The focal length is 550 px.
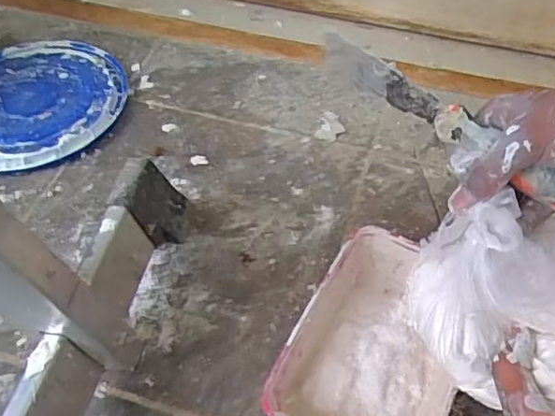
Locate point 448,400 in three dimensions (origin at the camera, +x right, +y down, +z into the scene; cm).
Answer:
(11.7, 13.0, 37.9)

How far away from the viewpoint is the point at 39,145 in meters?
0.584

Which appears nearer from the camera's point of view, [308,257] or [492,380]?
[492,380]

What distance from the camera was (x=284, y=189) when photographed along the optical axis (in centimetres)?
55.5

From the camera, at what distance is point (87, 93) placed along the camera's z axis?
628 mm

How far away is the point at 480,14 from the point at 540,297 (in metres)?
0.407

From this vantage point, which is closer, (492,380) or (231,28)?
(492,380)

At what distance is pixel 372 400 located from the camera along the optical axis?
413 millimetres

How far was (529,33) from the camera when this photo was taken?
0.592m

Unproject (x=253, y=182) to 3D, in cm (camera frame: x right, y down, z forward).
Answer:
(-2.4, -2.6, 56.2)

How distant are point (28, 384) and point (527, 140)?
0.336 m

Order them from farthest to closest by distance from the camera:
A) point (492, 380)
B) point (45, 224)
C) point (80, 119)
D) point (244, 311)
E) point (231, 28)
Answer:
point (231, 28)
point (80, 119)
point (45, 224)
point (244, 311)
point (492, 380)

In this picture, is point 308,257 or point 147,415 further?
point 308,257

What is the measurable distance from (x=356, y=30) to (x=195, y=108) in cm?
22.0

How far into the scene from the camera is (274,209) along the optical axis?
541 mm

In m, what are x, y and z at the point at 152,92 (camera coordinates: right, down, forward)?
(-0.146, -0.136, 0.647)

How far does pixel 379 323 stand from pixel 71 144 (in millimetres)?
362

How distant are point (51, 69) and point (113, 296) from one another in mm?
348

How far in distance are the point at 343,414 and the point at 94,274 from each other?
0.675ft

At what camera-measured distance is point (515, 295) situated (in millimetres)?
306

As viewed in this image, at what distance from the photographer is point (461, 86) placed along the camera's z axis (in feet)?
2.008

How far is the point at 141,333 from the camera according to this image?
0.477 metres

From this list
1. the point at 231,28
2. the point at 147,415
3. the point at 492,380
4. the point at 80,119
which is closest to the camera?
the point at 492,380
